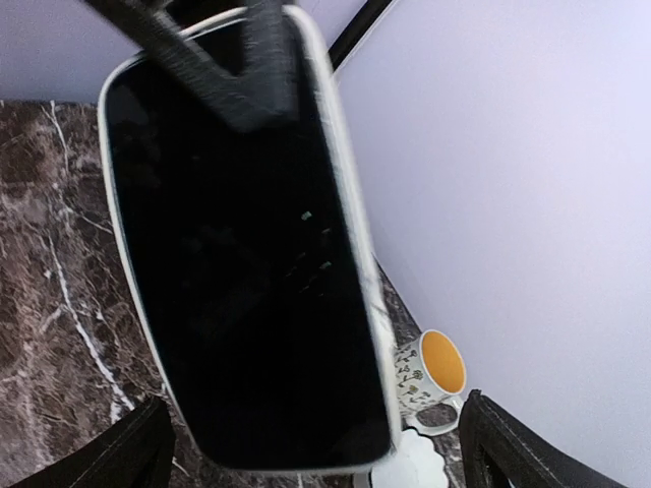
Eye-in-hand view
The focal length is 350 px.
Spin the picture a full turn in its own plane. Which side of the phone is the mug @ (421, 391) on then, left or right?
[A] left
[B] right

B

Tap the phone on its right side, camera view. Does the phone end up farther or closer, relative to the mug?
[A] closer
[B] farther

B

